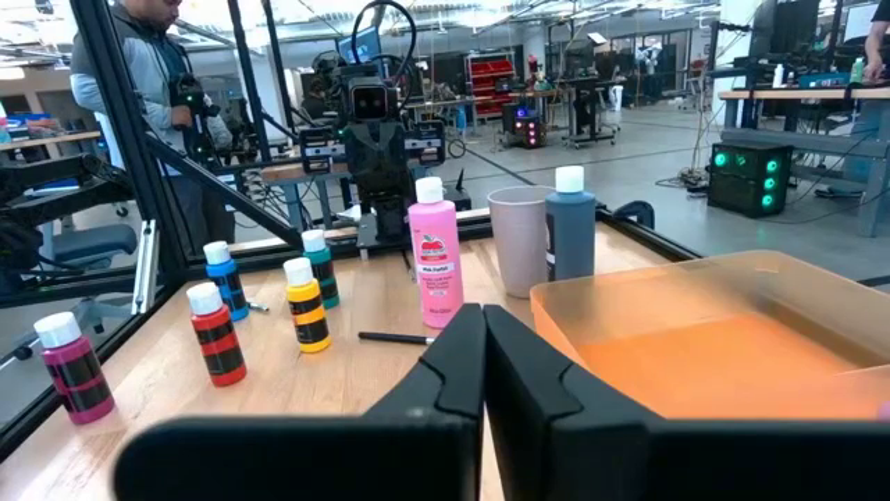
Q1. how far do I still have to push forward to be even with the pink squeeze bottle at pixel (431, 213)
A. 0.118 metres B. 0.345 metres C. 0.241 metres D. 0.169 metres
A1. B

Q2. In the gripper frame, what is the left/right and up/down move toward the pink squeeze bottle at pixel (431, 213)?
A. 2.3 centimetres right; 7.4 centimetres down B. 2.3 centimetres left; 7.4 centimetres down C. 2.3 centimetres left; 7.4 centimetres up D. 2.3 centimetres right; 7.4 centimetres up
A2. B

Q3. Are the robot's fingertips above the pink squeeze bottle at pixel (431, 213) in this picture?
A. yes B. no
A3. B

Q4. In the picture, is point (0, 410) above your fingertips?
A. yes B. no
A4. B

